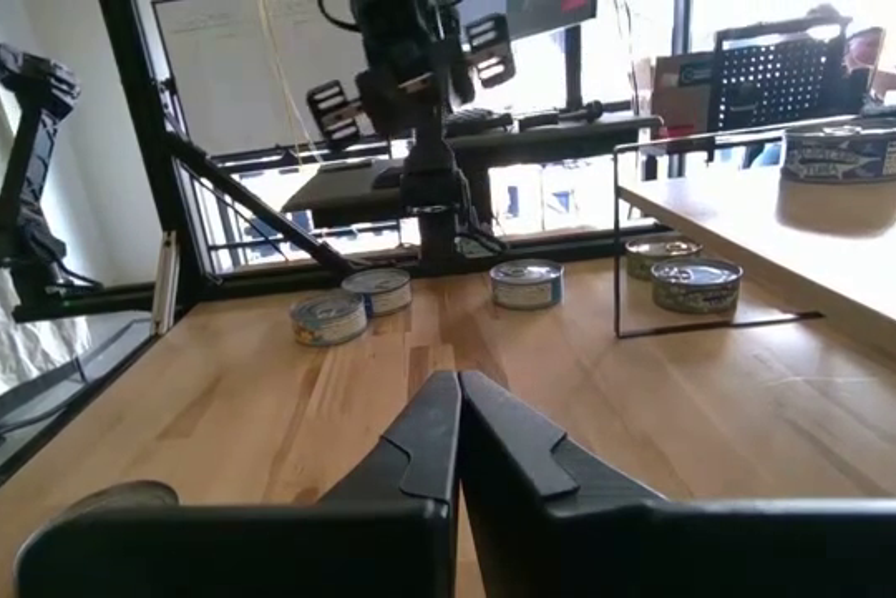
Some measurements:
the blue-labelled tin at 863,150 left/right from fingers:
29.7 centimetres right
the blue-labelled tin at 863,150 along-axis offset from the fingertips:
28.3 centimetres
